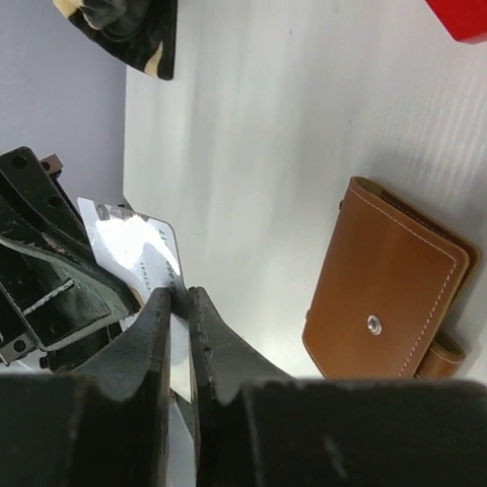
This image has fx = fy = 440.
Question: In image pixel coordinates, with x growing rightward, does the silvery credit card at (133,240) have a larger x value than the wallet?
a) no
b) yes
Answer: a

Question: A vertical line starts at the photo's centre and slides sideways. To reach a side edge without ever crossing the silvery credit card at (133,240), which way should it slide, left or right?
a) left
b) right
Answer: b

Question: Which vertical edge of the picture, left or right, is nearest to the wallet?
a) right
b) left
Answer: a

